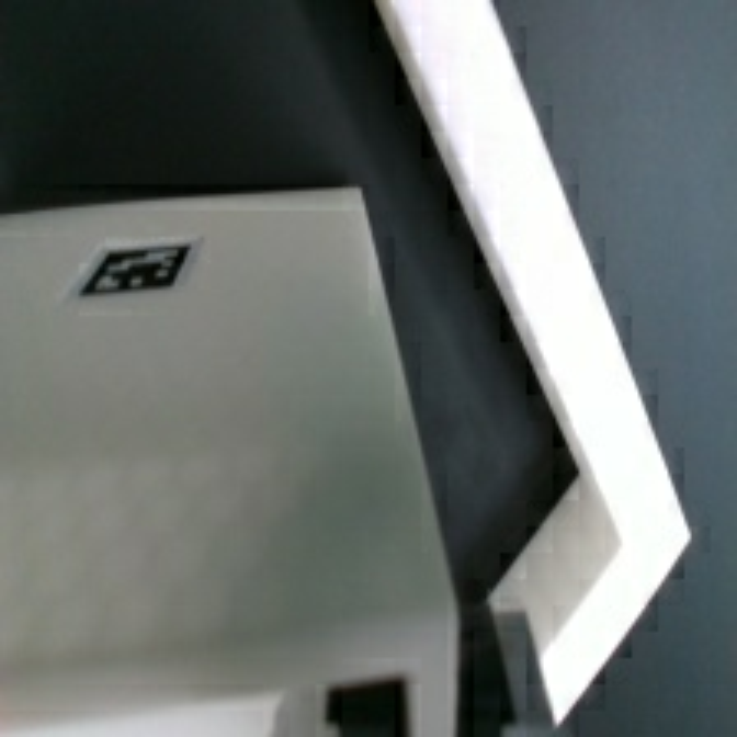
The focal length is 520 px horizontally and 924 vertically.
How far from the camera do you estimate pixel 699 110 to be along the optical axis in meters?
0.183

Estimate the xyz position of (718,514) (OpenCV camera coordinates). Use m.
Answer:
(0.147, 0.037, 0.222)

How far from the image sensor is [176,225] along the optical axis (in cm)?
13.6

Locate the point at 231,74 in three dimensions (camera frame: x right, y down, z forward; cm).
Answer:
(-4.3, -4.9, 15.8)

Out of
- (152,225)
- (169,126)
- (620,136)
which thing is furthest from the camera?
(620,136)

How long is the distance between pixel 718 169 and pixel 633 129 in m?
0.037

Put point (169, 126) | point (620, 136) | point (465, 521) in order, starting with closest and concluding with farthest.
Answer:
1. point (169, 126)
2. point (620, 136)
3. point (465, 521)

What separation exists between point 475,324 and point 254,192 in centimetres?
8.1

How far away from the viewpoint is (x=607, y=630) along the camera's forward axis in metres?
0.187

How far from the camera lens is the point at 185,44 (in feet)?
0.505

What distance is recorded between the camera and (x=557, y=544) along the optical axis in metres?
0.200

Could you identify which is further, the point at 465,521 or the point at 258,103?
the point at 465,521

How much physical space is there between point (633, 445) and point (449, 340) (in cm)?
6.3

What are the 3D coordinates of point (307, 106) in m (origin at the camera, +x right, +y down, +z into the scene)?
(-0.021, -0.045, 0.163)

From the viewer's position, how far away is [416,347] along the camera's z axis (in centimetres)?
18.6

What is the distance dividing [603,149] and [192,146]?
5.39 inches

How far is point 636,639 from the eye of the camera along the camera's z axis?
0.230 m

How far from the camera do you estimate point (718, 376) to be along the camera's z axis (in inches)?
8.16

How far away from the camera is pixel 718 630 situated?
0.773 feet

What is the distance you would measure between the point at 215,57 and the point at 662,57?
147mm

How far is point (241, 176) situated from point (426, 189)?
2.36 inches

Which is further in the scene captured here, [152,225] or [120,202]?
[120,202]

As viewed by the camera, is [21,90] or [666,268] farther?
[666,268]
